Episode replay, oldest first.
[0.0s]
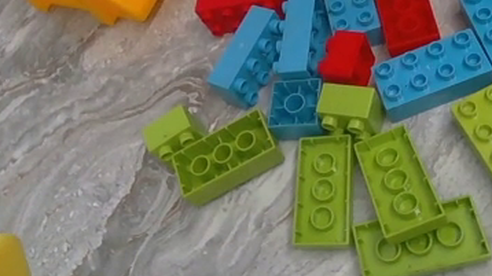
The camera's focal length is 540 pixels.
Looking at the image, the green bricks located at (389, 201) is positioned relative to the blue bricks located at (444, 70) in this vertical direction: down.
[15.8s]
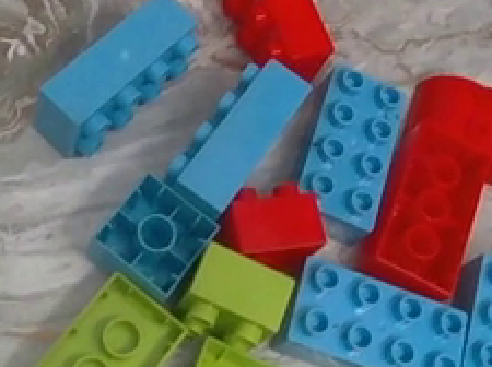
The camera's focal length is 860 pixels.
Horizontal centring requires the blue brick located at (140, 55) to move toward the right.
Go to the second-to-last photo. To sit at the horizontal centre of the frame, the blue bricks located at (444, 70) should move left.
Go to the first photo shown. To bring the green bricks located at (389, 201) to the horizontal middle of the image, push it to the left.
